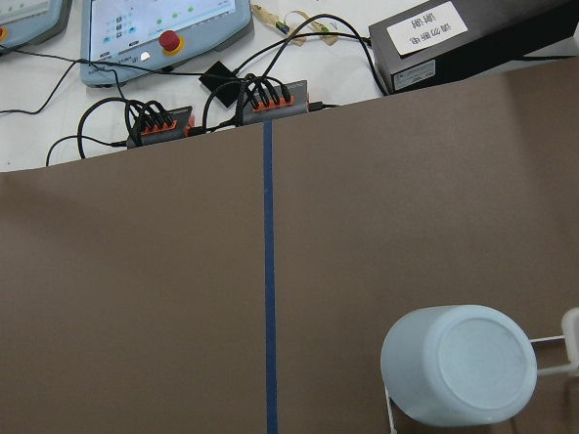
Range to the pale cup at column 462, row 364 in mm? Number only. -> 226
Range to point column 150, row 212 in mm? Number only. -> 510
Range to point column 300, row 178 in mm? Number only. -> 467
Range to point column 532, row 299 in mm? Number only. -> 367
Range to point column 398, row 348 in mm? Number only. -> 273
